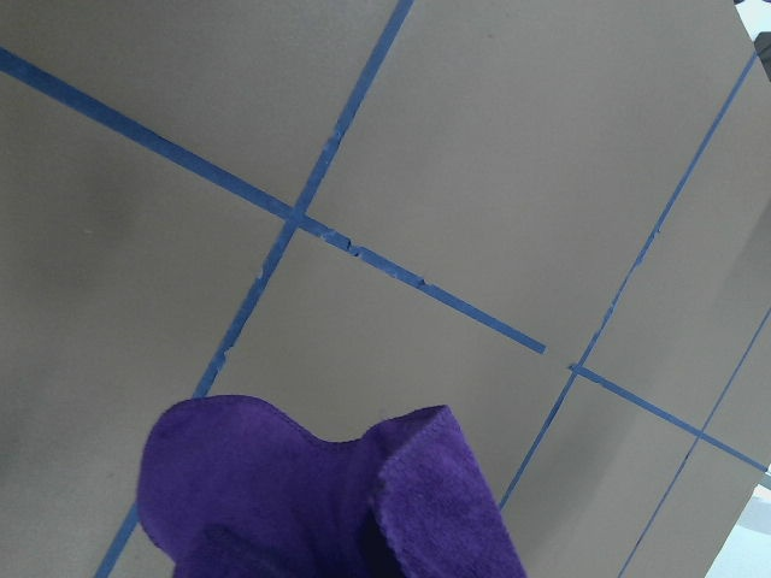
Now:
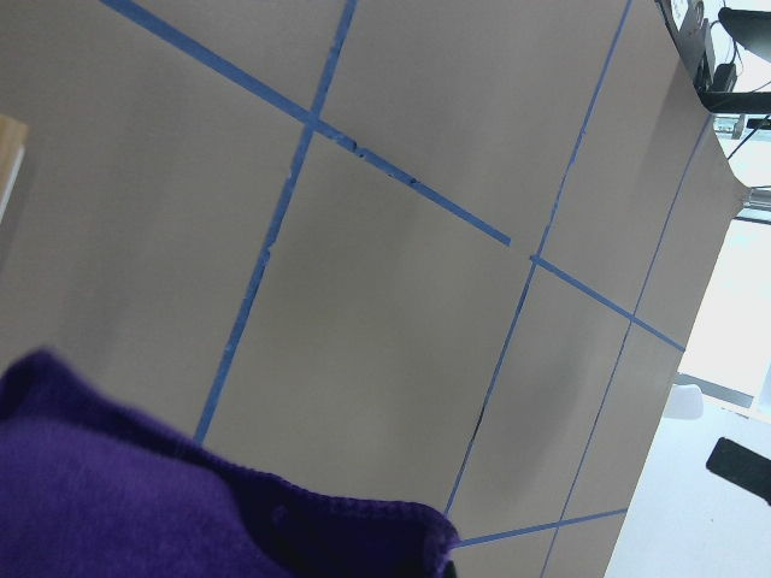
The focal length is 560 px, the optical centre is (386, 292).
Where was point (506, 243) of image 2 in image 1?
[539, 351]
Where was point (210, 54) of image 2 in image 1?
[168, 145]
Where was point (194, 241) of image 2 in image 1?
[131, 343]
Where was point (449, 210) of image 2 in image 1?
[467, 314]
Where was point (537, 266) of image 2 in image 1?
[578, 376]
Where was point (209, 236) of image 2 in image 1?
[150, 338]
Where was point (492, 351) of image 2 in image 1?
[507, 466]
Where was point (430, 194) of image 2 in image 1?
[443, 297]
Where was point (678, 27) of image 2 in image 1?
out of view
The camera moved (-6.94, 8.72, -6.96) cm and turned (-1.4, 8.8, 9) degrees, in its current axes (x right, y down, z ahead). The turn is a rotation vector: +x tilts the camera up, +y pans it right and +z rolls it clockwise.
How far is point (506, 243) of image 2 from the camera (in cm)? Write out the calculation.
In image 1: (539, 351)
Lens distortion: small
With the camera's turn undone = (539, 351) rotated by (1.4, -8.8, -9) degrees = (456, 318)
Shift in y = 318 − 243 = 75 px
Pixels from centre = 318 − 292 = 26 px
Depth = (focal length × move down − pixels from centre × move ahead) / shift = (560 × 8.72 − 26 × (-6.96)) / 75 = (4883.2 − (-180.96)) / 75 = 5064.16 / 75 = 67.5 cm
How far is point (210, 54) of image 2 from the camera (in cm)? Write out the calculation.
In image 1: (168, 145)
Lens distortion: small
With the camera's turn undone = (168, 145) rotated by (1.4, -8.8, -9) degrees = (36, 164)
Shift in x = 36 − 210 = -174 px
Pixels from centre = 36 − 386 = -350 px
Depth = (focal length × move right − pixels from centre × move ahead) / shift = (560 × (-6.94) − (-350) × (-6.96)) / (-174) = (-3886.4 − 2436) / (-174) = -6322.4 / (-174) = 36.3 cm
